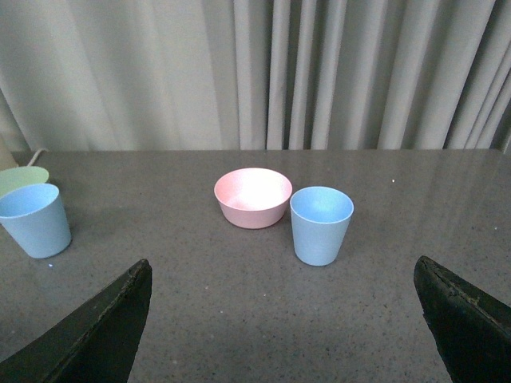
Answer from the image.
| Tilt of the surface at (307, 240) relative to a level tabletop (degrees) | 82 |
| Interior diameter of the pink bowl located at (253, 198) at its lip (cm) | 11.2 |
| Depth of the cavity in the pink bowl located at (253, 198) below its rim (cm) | 4.4 |
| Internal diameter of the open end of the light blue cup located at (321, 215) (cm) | 7.2 |
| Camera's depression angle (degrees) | 33 |
